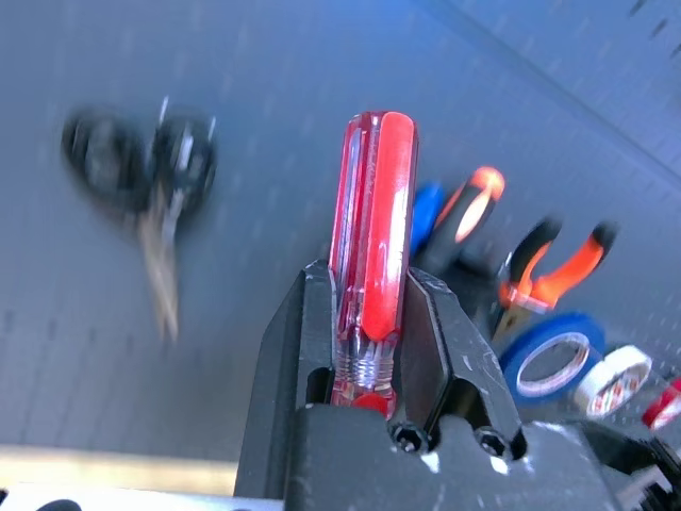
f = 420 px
Query: Need the farther of the point at 619,268 and the point at 180,349 from the camera.
Result: the point at 619,268
Query: Taking the point at 256,248 as the closer one, how much farther is the point at 524,325, in cm?
Result: approx. 10.6 cm
Query: The point at 303,187: less than 30 cm from camera? (yes/no)
Result: yes
Query: For this image, determine the depth of the point at 372,284. [cm]
Result: approx. 11.5 cm
Query: i need the depth for the point at 407,162
[cm]
Result: approx. 12.0 cm
